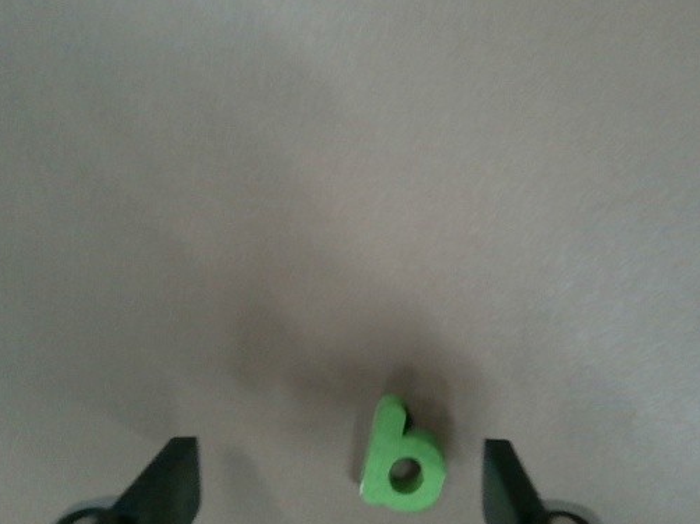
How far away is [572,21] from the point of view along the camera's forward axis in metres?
0.15

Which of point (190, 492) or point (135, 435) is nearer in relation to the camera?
point (190, 492)

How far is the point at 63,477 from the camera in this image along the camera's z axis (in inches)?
6.81

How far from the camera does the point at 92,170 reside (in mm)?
161

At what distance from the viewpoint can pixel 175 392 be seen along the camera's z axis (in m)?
0.17

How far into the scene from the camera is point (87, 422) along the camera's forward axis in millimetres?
170

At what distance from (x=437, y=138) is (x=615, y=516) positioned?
129 millimetres

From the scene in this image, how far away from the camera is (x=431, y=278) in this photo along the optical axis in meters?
0.16

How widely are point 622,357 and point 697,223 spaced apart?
0.04m

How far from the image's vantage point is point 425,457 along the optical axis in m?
0.15

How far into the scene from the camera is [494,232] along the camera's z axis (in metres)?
0.15

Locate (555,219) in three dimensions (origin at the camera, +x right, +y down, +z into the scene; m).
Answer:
(0.060, -0.012, 0.154)

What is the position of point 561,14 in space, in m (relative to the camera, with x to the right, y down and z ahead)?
(0.059, -0.069, 0.148)

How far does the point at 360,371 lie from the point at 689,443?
103 millimetres

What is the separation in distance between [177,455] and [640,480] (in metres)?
0.14

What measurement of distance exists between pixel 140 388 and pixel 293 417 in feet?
0.16

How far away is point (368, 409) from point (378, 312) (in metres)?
0.03

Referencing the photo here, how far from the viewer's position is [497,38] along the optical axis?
150 mm

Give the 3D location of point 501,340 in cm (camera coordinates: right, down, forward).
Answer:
(4.5, 2.3, 15.9)

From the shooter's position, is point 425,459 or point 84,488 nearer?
point 425,459

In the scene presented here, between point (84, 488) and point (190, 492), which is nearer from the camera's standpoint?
point (190, 492)
